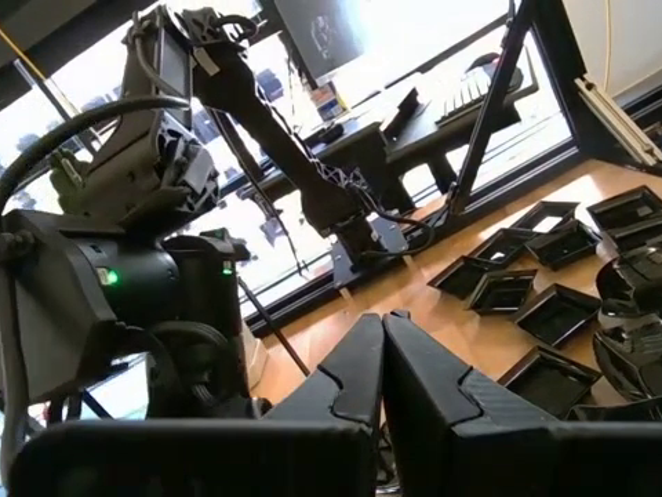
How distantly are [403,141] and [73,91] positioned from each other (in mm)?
2717

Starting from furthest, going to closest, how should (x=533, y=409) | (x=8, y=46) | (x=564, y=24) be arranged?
(x=8, y=46) → (x=564, y=24) → (x=533, y=409)

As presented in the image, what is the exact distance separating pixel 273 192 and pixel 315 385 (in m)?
1.142

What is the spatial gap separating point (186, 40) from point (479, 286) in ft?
1.222

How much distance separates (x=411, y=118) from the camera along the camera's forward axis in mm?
1251

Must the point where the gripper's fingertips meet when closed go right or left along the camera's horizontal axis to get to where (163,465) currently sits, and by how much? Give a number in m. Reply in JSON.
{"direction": "left", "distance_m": 0.026}

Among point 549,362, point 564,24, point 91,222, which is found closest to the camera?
point 91,222

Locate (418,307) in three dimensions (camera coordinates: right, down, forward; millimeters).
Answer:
(106, 71, 535)

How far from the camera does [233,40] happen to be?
1.472 feet

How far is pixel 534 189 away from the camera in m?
0.635

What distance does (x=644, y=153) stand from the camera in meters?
0.524

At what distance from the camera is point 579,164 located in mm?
625

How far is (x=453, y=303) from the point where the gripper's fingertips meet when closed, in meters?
0.411

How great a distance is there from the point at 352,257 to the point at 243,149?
2.193 ft

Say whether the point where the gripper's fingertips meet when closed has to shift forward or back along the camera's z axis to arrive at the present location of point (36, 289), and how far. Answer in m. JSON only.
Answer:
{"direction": "forward", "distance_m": 0.101}

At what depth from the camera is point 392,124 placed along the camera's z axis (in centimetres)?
117.2

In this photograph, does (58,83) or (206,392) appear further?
(58,83)

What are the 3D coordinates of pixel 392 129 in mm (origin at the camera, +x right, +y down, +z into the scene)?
(162, -314, 1175)

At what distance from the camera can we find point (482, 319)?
44.4cm

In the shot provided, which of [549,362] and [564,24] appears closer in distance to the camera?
[549,362]

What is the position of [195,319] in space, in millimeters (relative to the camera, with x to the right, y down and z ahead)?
(-76, 40, 253)

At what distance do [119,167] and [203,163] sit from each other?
4.8 centimetres

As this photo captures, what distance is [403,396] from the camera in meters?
0.078

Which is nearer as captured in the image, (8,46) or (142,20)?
(142,20)

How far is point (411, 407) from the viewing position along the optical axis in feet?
0.242

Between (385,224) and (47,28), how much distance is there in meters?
2.824

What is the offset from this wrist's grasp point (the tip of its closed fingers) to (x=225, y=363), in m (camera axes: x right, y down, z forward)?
(-0.073, 0.046, 0.146)
